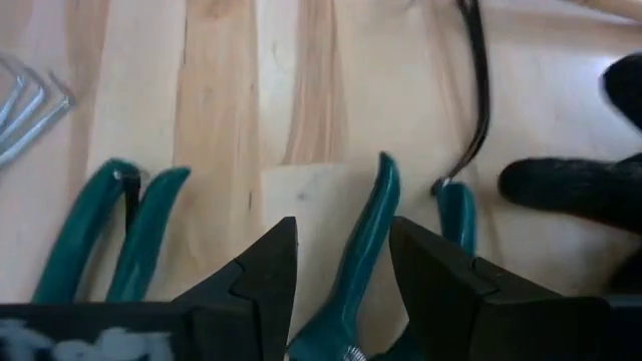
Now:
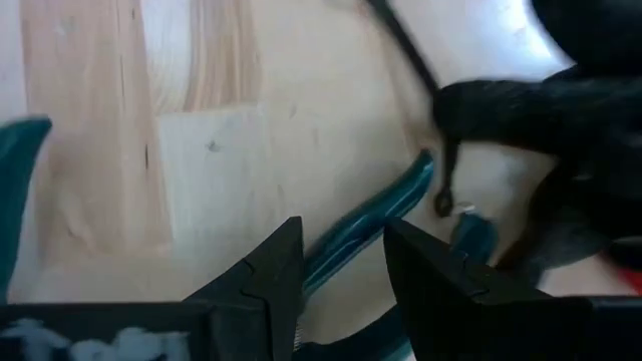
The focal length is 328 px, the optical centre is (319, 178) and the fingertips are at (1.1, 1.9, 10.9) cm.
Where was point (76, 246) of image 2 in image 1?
[191, 265]
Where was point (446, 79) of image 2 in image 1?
[517, 155]
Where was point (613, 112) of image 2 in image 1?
out of view
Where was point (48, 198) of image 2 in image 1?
[179, 228]
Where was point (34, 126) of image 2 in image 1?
[178, 174]
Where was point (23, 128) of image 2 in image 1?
[171, 175]
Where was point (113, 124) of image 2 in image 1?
[229, 173]
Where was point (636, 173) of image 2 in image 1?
out of view
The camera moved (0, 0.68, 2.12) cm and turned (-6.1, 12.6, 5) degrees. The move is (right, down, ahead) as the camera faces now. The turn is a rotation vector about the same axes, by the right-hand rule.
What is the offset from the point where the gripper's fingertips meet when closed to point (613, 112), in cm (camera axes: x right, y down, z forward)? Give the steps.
Same point in image 1: out of view, so can't triangulate
Depth ≈ 10.4 cm
Right of the camera ≈ 9.5 cm
Down from the camera ≈ -2.1 cm
From the fingertips = (right, down, depth) - fingertips = (9.5, -2.1, 10.4) - (1.1, 1.9, 10.9) = (8.4, -4.0, -0.5) cm
Between the fingers? no
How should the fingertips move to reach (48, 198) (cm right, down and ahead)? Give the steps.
Same point in image 1: (179, 228)
Lens distortion: small
Corrected for the turn = (179, 228) rotated by (6.1, -12.6, -5) degrees = (90, 213)
Shift in x = 90 - 48 = 42 px
Pixels from centre = 90 - 319 = -229 px
Depth = (focal length * move right - pixels from centre * move ahead) / shift = (328 * 0 - (-229) * 2.12) / 42 = (0 - (-485.48)) / 42 = 485.48 / 42 = 11.6 cm
Right of the camera = (x - centre x) * depth / focal length = (48 - 319) * 11.6 / 328 = -9.6 cm
Down from the camera = (y - centre y) * depth / focal length = (198 - 178) * 11.6 / 328 = 0.7 cm
From the fingertips = (right, down, depth) - fingertips = (-9.6, 0.7, 11.6) - (1.1, 1.9, 10.9) = (-10.7, -1.2, 0.7) cm
Between the fingers? no
